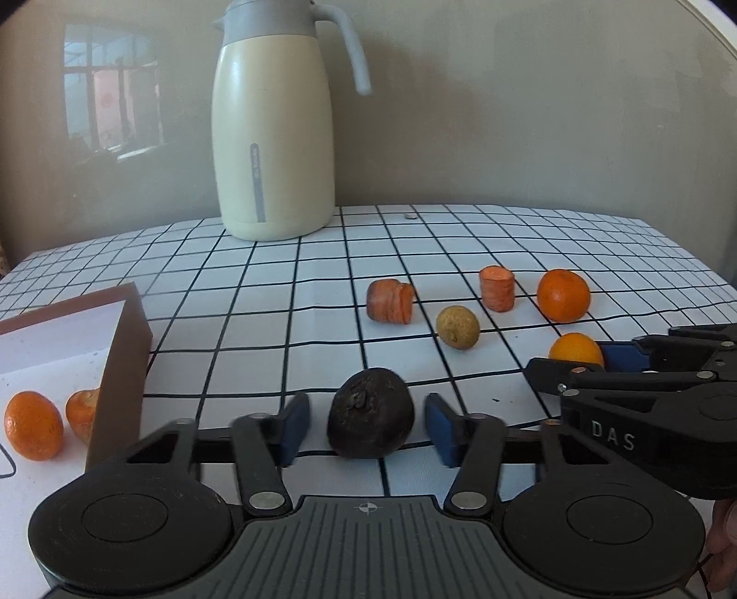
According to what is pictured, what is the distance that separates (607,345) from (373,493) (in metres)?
0.15

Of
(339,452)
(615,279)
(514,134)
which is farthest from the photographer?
(514,134)

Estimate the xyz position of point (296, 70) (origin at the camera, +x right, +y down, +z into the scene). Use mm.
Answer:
(-68, -236, 260)

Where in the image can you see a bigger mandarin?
[563, 295]

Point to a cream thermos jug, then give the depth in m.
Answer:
(272, 138), 0.284 m

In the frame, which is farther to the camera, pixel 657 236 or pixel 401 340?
pixel 657 236

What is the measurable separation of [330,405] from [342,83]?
396 millimetres

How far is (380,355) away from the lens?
8.20 inches

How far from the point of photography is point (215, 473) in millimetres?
135

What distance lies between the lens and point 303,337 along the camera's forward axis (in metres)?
0.22

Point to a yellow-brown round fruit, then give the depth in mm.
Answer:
(457, 327), 201 mm

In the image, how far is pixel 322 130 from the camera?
0.31 meters

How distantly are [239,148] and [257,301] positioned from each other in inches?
6.17

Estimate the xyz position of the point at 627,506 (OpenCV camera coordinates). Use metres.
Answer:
(0.053, 0.038, 0.048)

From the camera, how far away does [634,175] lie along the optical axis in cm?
46.4

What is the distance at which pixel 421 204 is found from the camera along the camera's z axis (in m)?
0.48

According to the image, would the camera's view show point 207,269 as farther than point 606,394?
Yes

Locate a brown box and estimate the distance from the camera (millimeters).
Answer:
[125, 369], 151 millimeters

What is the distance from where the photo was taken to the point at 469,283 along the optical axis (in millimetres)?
281

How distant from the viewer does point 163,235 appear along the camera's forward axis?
37.6cm

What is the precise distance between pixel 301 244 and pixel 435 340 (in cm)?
18.5
